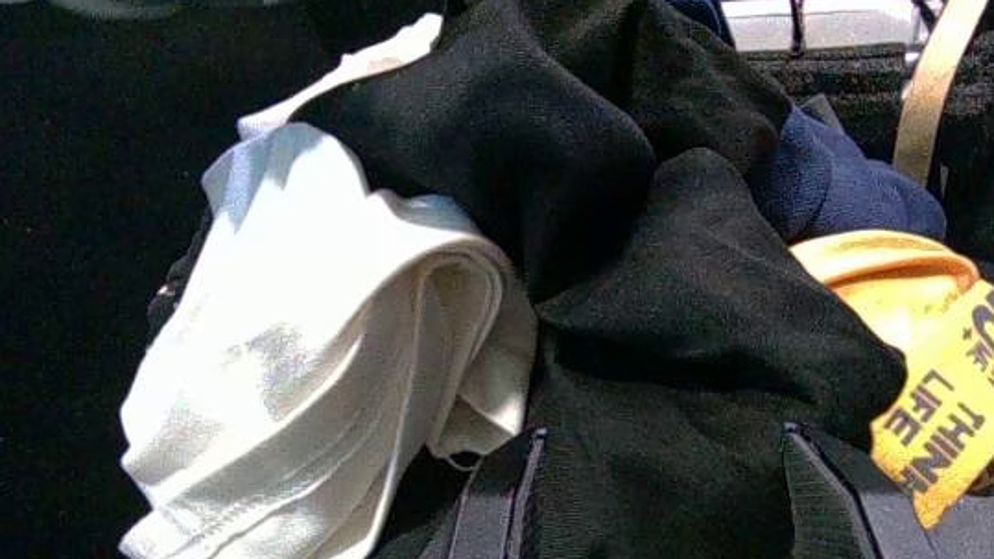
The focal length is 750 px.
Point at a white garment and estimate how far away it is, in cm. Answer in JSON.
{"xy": [349, 331], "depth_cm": 13.9}
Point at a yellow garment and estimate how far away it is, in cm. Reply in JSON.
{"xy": [976, 353], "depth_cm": 21.0}
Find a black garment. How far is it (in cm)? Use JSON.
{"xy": [585, 118], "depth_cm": 13.0}
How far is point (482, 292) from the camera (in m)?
0.15
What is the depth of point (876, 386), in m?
0.13
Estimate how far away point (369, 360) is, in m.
0.13
